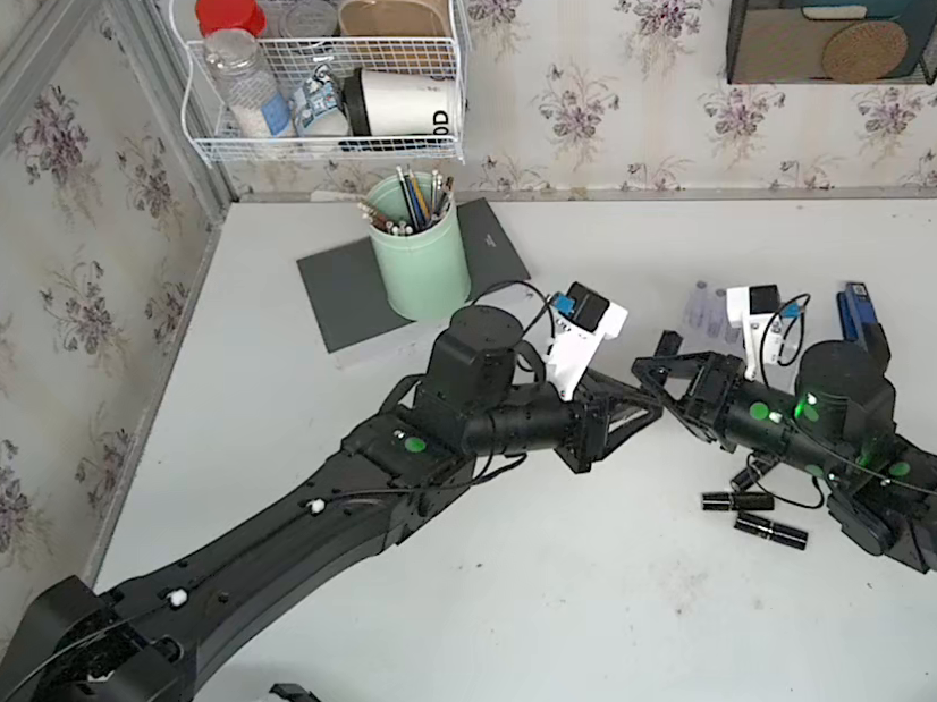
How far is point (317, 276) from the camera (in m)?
1.090
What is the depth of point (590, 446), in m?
0.698
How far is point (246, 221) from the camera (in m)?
1.212
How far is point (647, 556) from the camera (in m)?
0.889
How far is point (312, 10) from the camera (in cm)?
95.0
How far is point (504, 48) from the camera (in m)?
1.096
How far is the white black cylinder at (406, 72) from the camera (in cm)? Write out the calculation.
Real size ≈ 11.6 cm
Endpoints: (355, 65), (457, 78)
Size in pixels = √((457 - 355)² + (78 - 65)²) = 103 px
Focal length ≈ 830 px
Depth = focal length × real size / size in pixels = 830 × 11.6 / 103 = 93.5 cm
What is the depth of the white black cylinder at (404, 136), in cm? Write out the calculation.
Real size ≈ 11.9 cm
Endpoints: (352, 137), (457, 134)
Size in pixels = √((457 - 352)² + (137 - 134)²) = 105 px
Depth = focal length × real size / size in pixels = 830 × 11.9 / 105 = 94.1 cm
